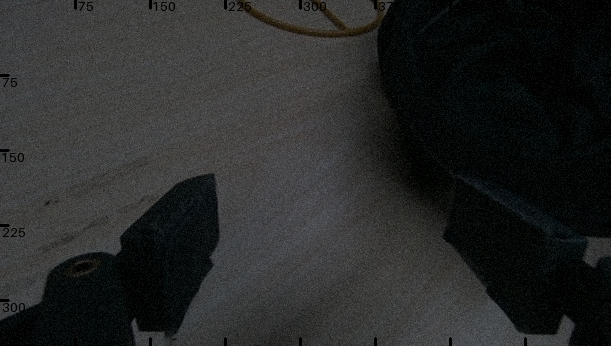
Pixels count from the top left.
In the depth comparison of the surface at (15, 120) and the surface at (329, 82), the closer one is the surface at (15, 120).
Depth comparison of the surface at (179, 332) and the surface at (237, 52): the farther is the surface at (237, 52).
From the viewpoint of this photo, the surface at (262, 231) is 0.162 m away.
